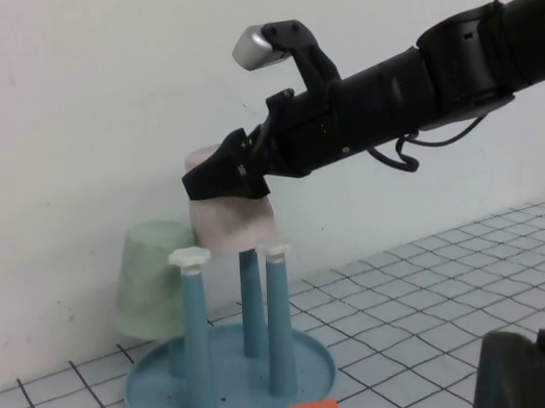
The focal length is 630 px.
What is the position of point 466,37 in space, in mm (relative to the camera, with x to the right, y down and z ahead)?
(118, -101, 388)

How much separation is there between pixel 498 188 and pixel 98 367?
27.21 inches

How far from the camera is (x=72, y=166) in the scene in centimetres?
58.5

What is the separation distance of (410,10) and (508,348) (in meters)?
0.734

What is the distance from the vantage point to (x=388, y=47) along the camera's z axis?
0.770 metres

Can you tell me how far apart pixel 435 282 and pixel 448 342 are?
0.156 m

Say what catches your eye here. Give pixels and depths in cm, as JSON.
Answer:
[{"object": "peg", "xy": [252, 298], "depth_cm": 59.3}]

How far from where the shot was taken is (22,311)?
58.8 centimetres

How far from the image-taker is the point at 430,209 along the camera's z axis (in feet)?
3.062

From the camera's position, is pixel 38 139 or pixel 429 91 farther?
pixel 38 139

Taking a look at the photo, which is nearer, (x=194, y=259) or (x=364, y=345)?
(x=194, y=259)

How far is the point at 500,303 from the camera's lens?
0.722m

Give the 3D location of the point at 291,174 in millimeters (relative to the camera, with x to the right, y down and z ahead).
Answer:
(14, -23, 479)

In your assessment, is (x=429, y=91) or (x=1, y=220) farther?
(x=1, y=220)

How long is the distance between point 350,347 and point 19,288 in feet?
1.046

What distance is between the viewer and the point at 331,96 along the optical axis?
0.439m

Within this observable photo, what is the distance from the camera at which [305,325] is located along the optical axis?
68.3 cm

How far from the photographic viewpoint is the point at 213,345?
634 millimetres
